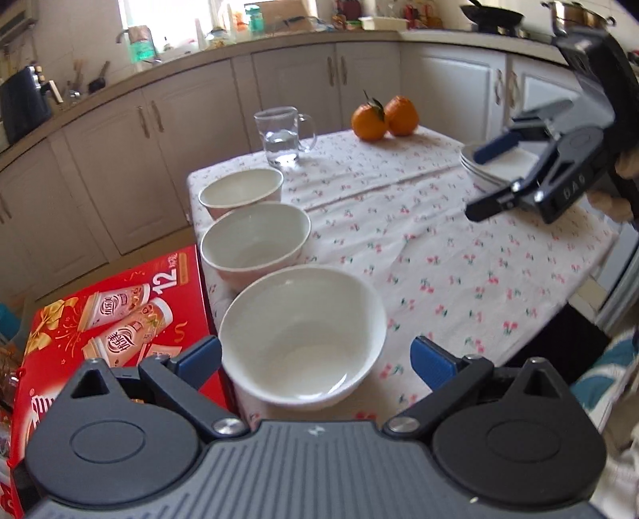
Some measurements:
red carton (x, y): <112, 319>
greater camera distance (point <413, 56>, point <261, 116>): Point <413, 56>.
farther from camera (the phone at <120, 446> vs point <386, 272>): Phone not found.
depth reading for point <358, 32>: 1029 millimeters.
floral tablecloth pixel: <419, 224>
